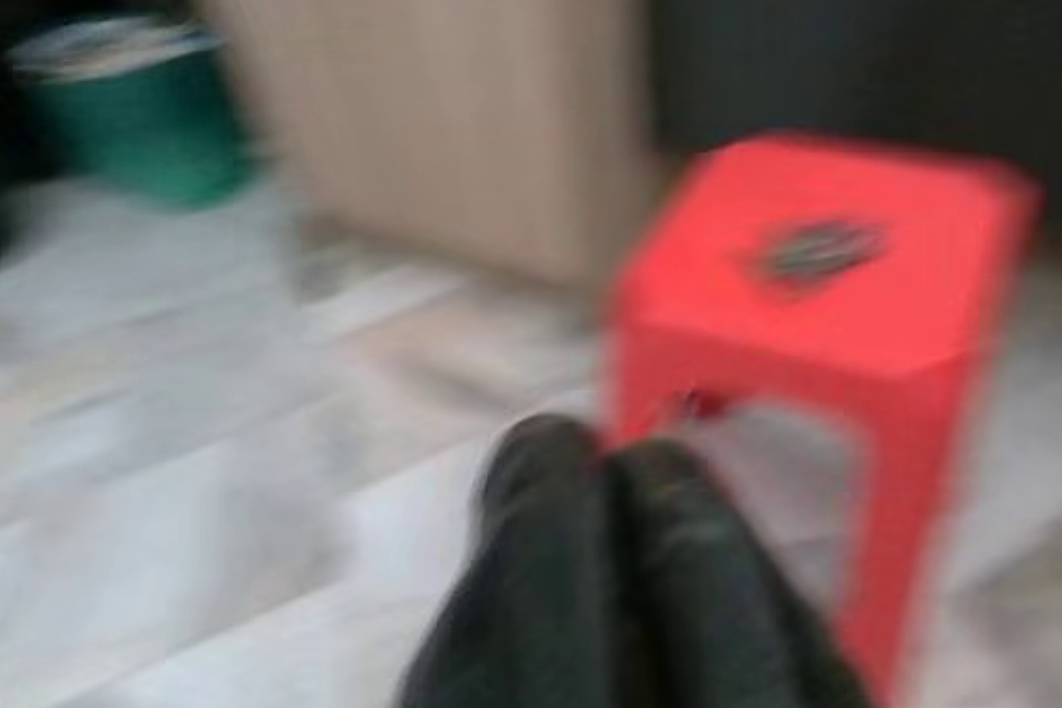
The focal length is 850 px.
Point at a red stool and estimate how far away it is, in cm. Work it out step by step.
Pixel: (829, 276)
Endpoints: (614, 346), (955, 441)
Apparent size = √((955 - 614)² + (441 - 346)²) = 354 px
Physical size ≈ 25.9 cm
Depth = focal length · physical size / apparent size = 850 · 25.9 / 354 = 62.2 cm
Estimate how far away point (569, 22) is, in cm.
95.9
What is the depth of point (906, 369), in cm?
57.5
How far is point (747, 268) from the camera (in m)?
0.670
